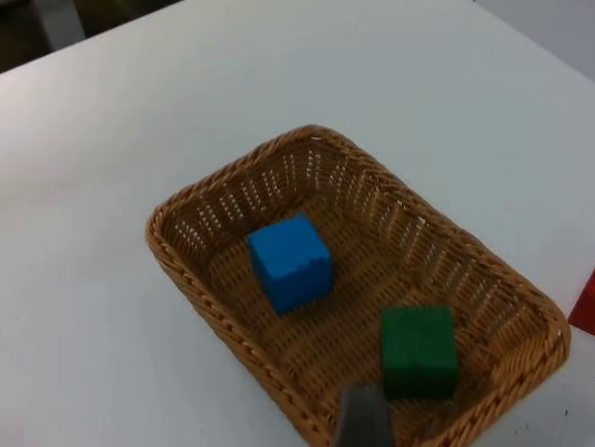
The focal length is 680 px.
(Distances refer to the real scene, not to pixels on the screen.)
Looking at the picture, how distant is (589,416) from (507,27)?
46.3 centimetres

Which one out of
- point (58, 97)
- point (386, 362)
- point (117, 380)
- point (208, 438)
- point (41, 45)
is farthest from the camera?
point (41, 45)

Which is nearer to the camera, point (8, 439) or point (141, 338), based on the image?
point (8, 439)

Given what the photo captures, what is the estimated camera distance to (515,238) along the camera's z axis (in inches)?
23.42

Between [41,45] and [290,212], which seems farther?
[41,45]

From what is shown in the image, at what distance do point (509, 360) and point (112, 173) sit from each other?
400 mm

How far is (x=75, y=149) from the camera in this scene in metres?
0.682

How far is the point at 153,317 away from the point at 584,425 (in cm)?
33.6

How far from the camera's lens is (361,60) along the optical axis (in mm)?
755

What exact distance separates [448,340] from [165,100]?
414 millimetres

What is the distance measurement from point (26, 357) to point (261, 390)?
0.190 meters

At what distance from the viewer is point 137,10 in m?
2.093

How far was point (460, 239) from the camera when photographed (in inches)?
20.25

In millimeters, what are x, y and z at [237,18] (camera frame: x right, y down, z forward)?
(-71, -240, 811)

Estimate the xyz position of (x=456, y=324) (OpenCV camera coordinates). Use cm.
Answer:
(12.3, 7.9, 52.9)

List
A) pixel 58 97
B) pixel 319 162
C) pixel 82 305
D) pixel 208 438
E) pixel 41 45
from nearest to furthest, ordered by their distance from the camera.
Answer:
pixel 208 438, pixel 82 305, pixel 319 162, pixel 58 97, pixel 41 45

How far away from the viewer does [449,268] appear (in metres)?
0.527

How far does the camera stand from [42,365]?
530 millimetres

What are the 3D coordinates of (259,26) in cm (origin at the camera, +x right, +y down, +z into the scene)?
(-4.4, -22.8, 80.0)

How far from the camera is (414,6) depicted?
0.814 meters

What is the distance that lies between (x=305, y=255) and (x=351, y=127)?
217mm

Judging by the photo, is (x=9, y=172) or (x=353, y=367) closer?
(x=353, y=367)

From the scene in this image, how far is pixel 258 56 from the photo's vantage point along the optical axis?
765 millimetres
